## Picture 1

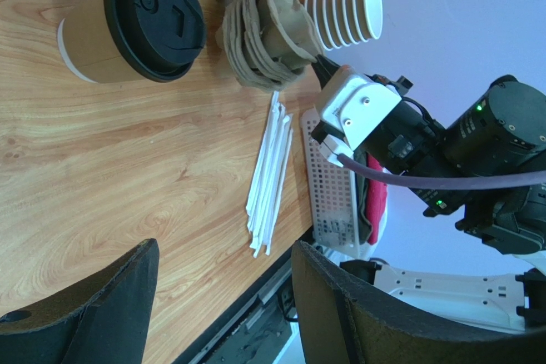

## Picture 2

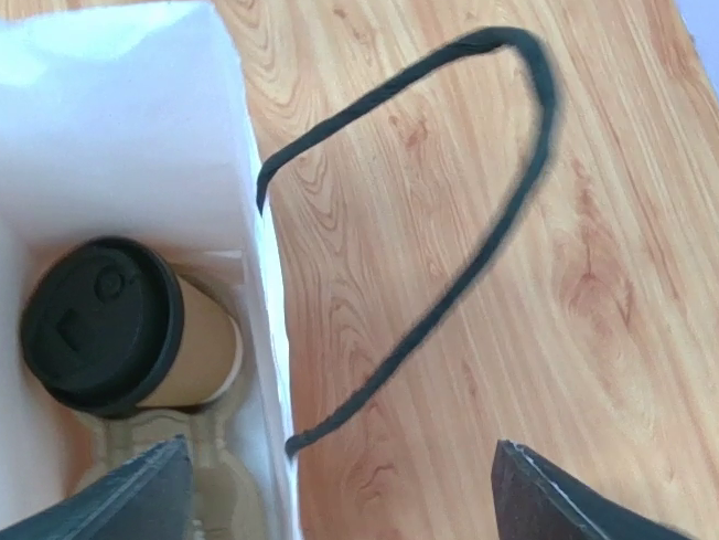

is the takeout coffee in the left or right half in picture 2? left
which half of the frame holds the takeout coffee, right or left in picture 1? left
